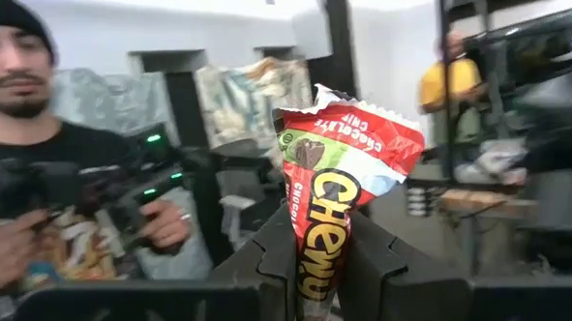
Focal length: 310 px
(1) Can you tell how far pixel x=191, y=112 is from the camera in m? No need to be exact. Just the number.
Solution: 2.6
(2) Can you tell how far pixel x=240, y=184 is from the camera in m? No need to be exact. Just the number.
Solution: 2.5
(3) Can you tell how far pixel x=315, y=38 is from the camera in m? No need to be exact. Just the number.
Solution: 3.9
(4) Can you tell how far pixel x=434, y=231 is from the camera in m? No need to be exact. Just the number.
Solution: 2.3
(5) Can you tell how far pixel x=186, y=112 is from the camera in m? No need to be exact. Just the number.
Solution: 2.5
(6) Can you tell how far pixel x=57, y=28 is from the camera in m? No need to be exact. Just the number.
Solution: 2.6
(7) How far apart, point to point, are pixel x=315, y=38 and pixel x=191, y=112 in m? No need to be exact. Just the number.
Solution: 2.1
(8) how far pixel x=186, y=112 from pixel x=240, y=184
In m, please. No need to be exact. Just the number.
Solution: 0.7
